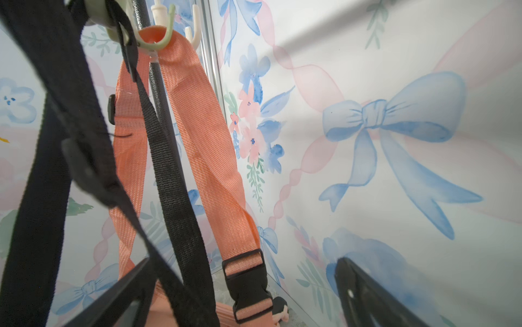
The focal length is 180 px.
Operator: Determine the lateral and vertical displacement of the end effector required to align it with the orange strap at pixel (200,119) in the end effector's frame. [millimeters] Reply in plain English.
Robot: It's 48 mm left and 45 mm up in the gripper's frame.
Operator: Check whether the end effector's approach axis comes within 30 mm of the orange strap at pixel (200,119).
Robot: No.
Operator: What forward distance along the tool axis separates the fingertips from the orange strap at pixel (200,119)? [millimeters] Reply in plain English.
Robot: Roughly 109 mm ahead of the tips.
